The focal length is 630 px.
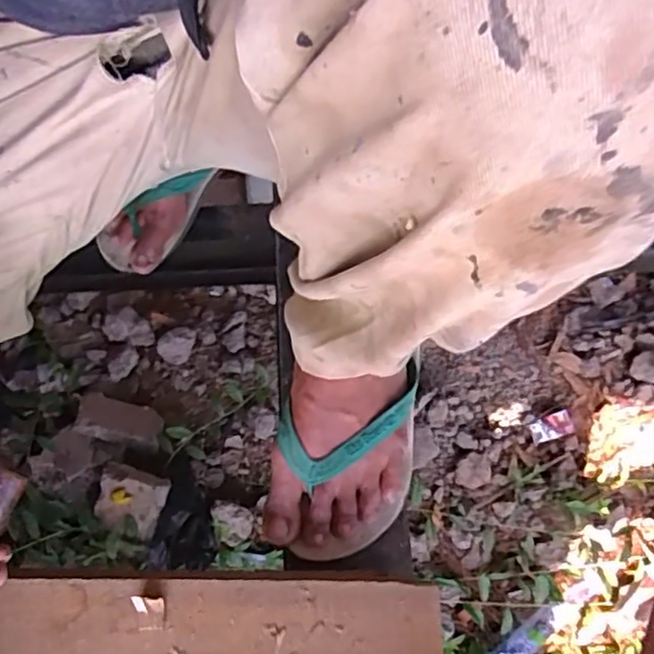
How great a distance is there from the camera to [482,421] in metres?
1.528

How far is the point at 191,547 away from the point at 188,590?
3.275 feet

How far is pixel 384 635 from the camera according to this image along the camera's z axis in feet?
1.355

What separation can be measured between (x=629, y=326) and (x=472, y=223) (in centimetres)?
155.9

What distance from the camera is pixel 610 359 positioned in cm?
158.1

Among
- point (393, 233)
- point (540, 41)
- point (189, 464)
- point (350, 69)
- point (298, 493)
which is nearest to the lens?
point (540, 41)

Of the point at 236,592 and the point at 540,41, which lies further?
the point at 236,592

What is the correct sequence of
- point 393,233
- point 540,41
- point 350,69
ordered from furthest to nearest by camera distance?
point 393,233 → point 350,69 → point 540,41

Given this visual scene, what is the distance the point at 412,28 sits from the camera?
155 mm

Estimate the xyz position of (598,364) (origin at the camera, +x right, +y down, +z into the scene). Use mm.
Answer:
(608, 109, 1579)

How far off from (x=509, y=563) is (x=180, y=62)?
1.383 meters

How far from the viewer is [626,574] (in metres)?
1.442

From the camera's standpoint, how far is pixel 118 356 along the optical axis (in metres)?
1.491

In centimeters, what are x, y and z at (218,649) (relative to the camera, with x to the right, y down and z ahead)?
(-7.5, 22.3, 39.6)

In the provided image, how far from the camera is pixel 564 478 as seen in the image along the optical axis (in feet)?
4.899

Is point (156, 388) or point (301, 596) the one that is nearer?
point (301, 596)

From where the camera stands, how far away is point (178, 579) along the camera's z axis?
418 mm

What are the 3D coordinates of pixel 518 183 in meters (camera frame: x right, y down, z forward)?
(0.043, -0.031, 0.165)

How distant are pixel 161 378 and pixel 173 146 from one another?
120.9 cm

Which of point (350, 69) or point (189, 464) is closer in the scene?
point (350, 69)

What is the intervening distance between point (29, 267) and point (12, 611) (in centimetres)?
24.9

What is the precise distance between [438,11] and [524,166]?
38mm

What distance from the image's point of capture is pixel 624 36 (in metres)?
0.137
